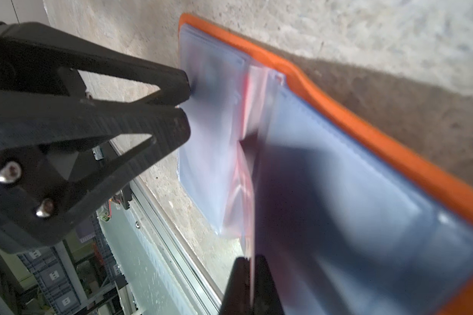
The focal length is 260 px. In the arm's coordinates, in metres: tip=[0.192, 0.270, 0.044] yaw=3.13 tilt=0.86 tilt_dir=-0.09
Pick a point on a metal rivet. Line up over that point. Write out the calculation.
Metal rivet: pixel (10, 172)
Going straight down, the gripper lands at: (283, 237)
Error right in the image ≈ -0.060 m
Error up in the image ≈ 0.034 m
Image right, in the arm's axes = (cos(yaw), sin(yaw)) = (cos(3.13), sin(3.13)) = (-1.000, 0.012)
Image up, in the arm's axes = (-sin(yaw), cos(yaw)) = (-0.012, -1.000)
Move = error right * image right + error up * image up = -0.060 * (-1.000, 0.012) + 0.034 * (-0.012, -1.000) = (0.060, -0.035) m
Goal = tip + move = (0.192, 0.270) + (0.060, -0.035) = (0.252, 0.235) m
Length of the move = sqrt(0.060^2 + (-0.035)^2) = 0.069 m
Lined up to begin with (within 0.02 m)? 0.069 >= 0.02, so no
